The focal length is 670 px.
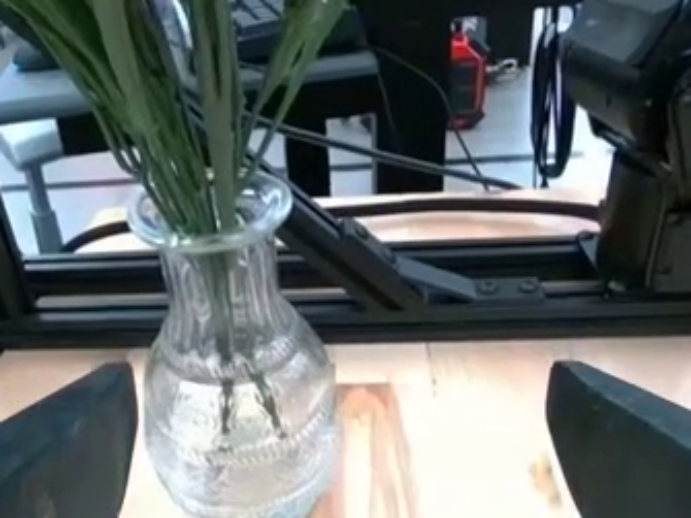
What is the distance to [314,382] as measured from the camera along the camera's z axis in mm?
225

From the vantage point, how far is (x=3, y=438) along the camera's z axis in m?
0.071

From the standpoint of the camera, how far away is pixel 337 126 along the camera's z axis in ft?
2.253

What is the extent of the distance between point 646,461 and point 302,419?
15.0 cm

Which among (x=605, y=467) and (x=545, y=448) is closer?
(x=605, y=467)

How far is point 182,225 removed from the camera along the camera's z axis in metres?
0.183

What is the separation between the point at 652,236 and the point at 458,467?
0.153m

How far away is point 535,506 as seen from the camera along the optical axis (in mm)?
264

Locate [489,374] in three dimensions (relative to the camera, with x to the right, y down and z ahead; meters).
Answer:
(0.070, 0.057, 0.334)

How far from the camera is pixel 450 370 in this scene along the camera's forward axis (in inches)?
13.32

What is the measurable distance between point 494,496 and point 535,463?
0.026 meters

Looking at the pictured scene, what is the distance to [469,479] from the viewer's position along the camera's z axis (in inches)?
10.90

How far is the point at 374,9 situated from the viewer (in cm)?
61.6

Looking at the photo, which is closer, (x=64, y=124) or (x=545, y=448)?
(x=545, y=448)

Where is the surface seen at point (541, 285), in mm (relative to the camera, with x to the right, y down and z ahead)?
(103, 15, 364)

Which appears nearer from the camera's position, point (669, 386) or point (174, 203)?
point (174, 203)

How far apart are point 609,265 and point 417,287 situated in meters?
0.105
